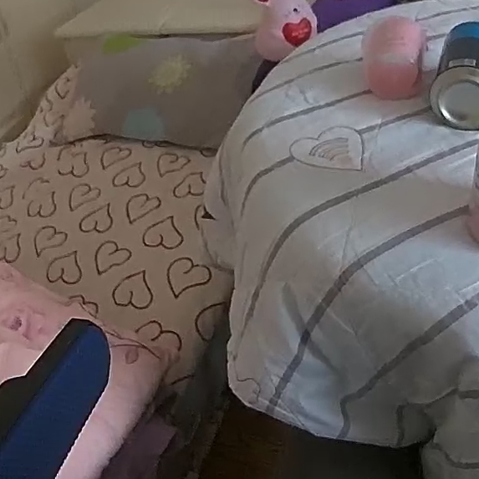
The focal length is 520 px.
Prompt: Point to a pink cup. Format: JSON
Response: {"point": [395, 58]}

Prompt: The round table seen at (379, 293) — depth in m? Format: JSON
Response: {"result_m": 0.331}

Prompt: Give the pixel coordinates of a heart-print mattress. Format: JSON
Response: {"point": [78, 210]}

Prompt: Point to the blue can, then give the depth in m. Format: JSON
Response: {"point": [463, 85], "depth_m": 0.420}

